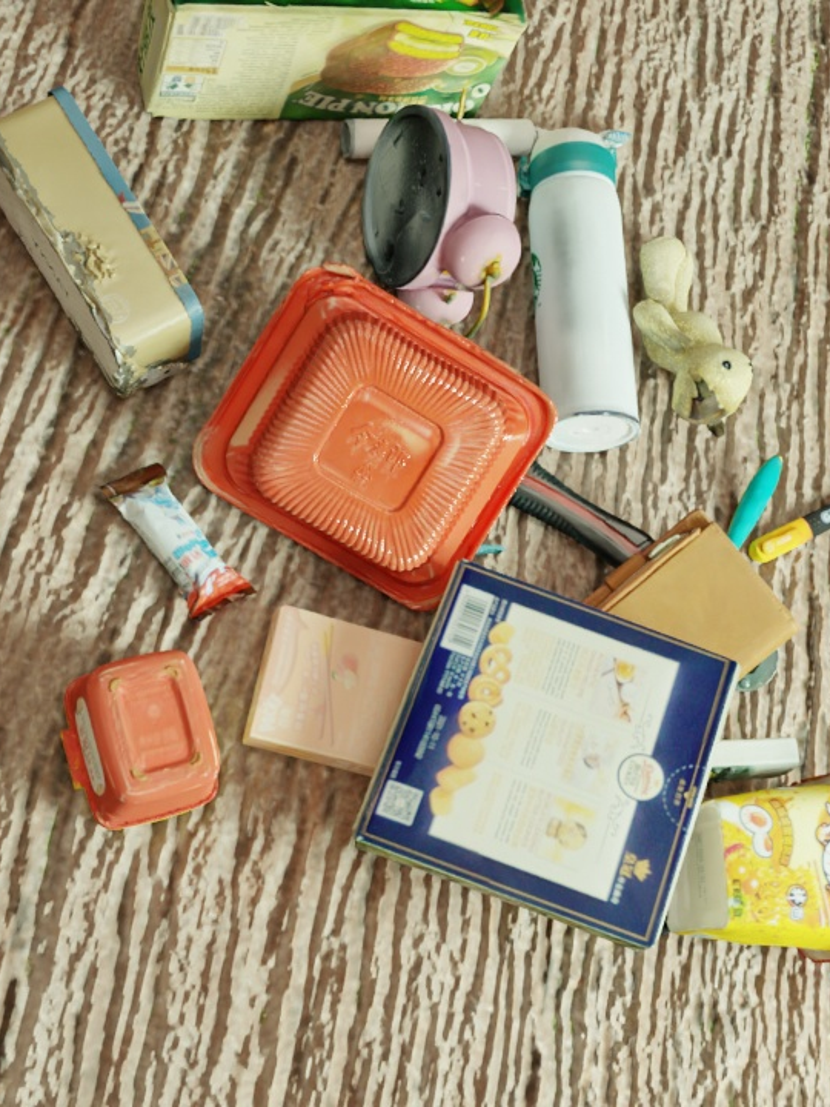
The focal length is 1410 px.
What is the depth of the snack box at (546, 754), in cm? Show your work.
Opposite edges: (405, 690), (701, 799)
Real size: about 18.5 cm
Size in the image = sqrt((701 - 405)^2 + (799 - 690)^2) = 315 px
Distance from the camera = focal length * real size / size in the image = 1410 * 18.5 / 315 = 82.8 cm
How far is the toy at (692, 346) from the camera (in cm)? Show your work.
Opposite edges: (641, 245), (728, 417)
Real size: about 13.4 cm
Size in the image = sqrt((728 - 641)^2 + (417 - 245)^2) = 193 px
Distance from the camera = focal length * real size / size in the image = 1410 * 13.4 / 193 = 97.9 cm
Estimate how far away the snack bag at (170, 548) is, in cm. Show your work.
Opposite edges: (128, 473), (222, 604)
Real size: about 9.8 cm
Size in the image = sqrt((222 - 128)^2 + (604 - 473)^2) = 161 px
Distance from the camera = focal length * real size / size in the image = 1410 * 9.8 / 161 = 85.8 cm
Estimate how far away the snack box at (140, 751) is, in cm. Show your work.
Opposite edges: (121, 658), (161, 820)
Real size: about 9.3 cm
Size in the image = sqrt((161 - 121)^2 + (820 - 658)^2) = 167 px
Distance from the camera = focal length * real size / size in the image = 1410 * 9.3 / 167 = 78.5 cm
